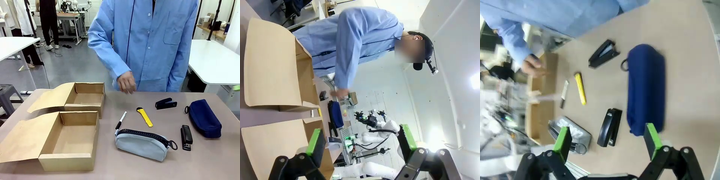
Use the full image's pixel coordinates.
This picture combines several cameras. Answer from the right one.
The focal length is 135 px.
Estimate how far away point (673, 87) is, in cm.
29.4
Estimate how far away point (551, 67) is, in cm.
69.1
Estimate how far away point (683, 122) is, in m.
0.271
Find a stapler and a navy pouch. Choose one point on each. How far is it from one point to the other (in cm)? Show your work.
Stapler: at (609, 126), depth ~ 37.3 cm
Navy pouch: at (645, 86), depth ~ 26.5 cm
Difference across the image ~ 12.8 cm
Depth difference = 37.3 - 26.5 = 10.8 cm
Straight-line distance = sqrt(difference across the image**2 + depth difference**2) = sqrt(12.8**2 + 10.8**2) = 16.7 cm
